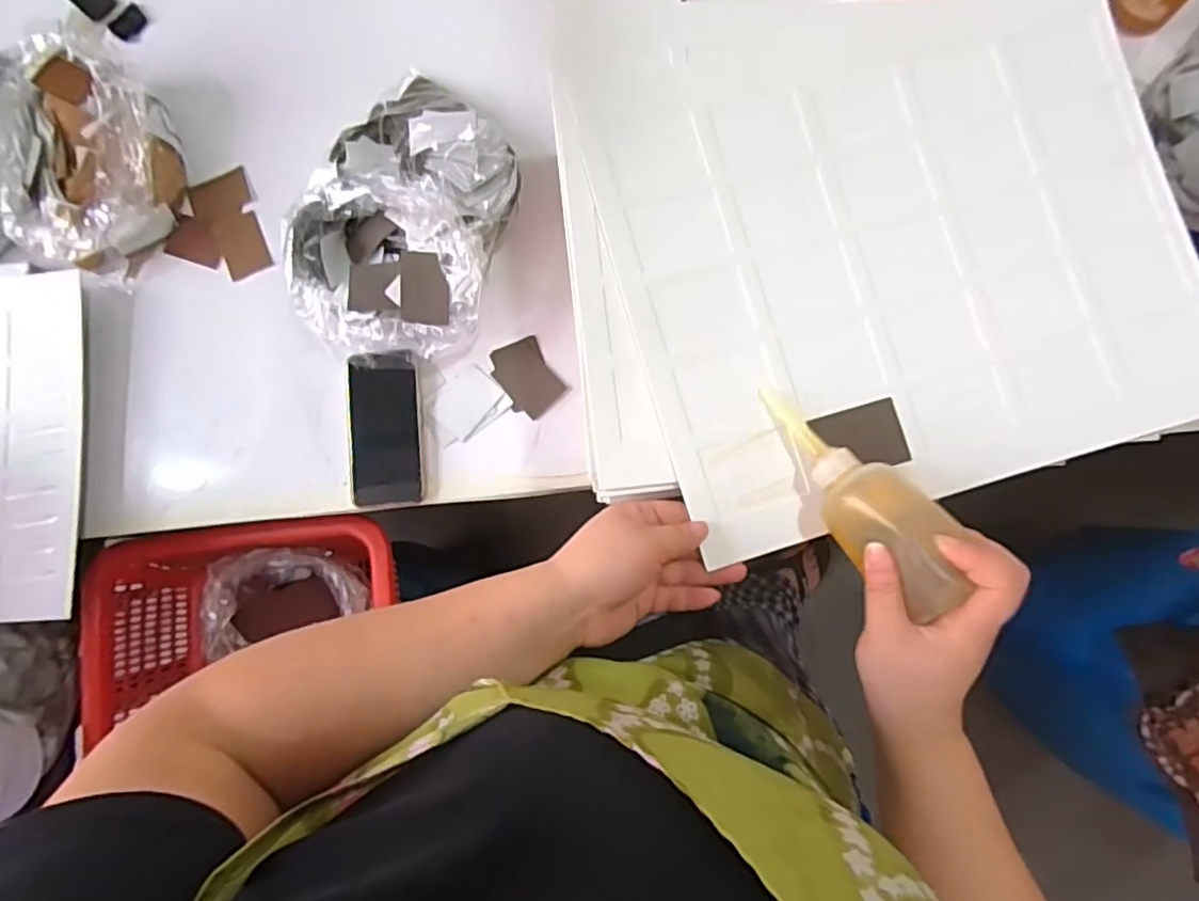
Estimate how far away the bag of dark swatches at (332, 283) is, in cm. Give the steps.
Endpoints: (284, 269), (486, 269)
Real span: about 19.9 cm
Apparent span = 486 - 284 = 202 px
Focal length: about 650 px
Depth = focal length * real span / apparent span = 650 * 19.9 / 202 = 64.0 cm
